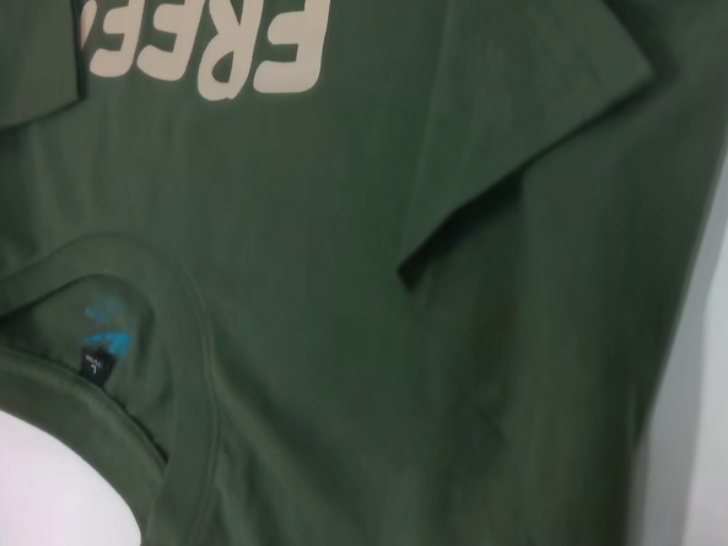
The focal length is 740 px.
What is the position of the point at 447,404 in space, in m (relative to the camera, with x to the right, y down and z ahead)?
(0.027, 0.042, 0.238)

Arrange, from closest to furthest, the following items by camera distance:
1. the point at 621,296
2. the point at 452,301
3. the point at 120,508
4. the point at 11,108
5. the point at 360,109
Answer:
the point at 621,296 < the point at 452,301 < the point at 360,109 < the point at 120,508 < the point at 11,108

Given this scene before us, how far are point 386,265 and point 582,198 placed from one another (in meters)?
0.07

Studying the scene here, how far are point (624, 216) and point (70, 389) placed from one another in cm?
26.5

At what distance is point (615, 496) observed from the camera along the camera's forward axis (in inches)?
8.23

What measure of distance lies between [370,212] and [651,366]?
108mm

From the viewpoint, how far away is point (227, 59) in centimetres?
32.2

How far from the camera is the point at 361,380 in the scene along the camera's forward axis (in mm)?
258

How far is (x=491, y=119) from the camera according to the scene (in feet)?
0.78

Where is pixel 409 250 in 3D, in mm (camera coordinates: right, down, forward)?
(15, -7, 250)

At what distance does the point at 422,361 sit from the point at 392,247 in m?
0.04

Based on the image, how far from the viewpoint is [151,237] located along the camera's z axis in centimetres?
33.4

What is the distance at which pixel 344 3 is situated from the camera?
11.31 inches

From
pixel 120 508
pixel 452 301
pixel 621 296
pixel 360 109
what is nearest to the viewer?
pixel 621 296

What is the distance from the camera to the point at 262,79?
30.8 centimetres

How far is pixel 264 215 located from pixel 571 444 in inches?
5.83

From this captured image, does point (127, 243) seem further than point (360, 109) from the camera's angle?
Yes

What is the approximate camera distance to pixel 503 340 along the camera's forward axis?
0.749 ft

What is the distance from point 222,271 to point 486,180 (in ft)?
0.41

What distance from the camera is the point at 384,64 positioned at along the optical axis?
0.27m

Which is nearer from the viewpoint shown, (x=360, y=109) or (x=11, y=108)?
(x=360, y=109)

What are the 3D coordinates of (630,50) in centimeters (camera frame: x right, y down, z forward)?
(7.5, -6.3, 21.2)

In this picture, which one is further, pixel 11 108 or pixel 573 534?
pixel 11 108
